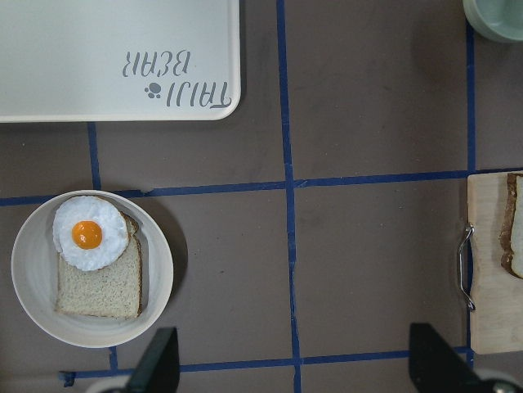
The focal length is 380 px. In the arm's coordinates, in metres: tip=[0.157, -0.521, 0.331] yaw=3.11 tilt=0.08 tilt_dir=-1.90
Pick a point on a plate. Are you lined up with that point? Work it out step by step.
Plate: pixel (33, 257)
Where the gripper would land: (267, 231)
Gap right in the picture ~ -0.298 m
Gap up in the picture ~ -0.025 m
Picture right, in the arm's axes = (cos(yaw), sin(yaw)) = (cos(3.11), sin(3.11)) = (-1.000, 0.032)
Picture up, in the arm's axes = (-sin(yaw), cos(yaw)) = (-0.032, -1.000)
Move = gap right * picture right + gap up * picture up = -0.298 * (-1.000, 0.032) + (-0.025) * (-0.032, -1.000) = (0.299, 0.015) m
Target = tip + move = (0.157, -0.521) + (0.299, 0.015) = (0.456, -0.506) m
Length of the move = sqrt(0.299**2 + 0.015**2) = 0.299 m
Lined up (within 0.02 m)? 0.299 >= 0.02, so no
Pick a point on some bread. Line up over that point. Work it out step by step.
Bread: pixel (511, 239)
Where the gripper would land: (267, 231)
Gap right in the picture ~ 0.312 m
Gap up in the picture ~ -0.015 m
Picture right, in the arm's axes = (cos(yaw), sin(yaw)) = (cos(3.11), sin(3.11)) = (-1.000, 0.032)
Picture up, in the arm's axes = (-sin(yaw), cos(yaw)) = (-0.032, -1.000)
Move = gap right * picture right + gap up * picture up = 0.312 * (-1.000, 0.032) + (-0.015) * (-0.032, -1.000) = (-0.312, 0.025) m
Target = tip + move = (0.157, -0.521) + (-0.312, 0.025) = (-0.155, -0.496) m
Length of the move = sqrt((-0.312)**2 + 0.025**2) = 0.313 m
Already lined up (within 0.02 m)? 0.313 >= 0.02, so no
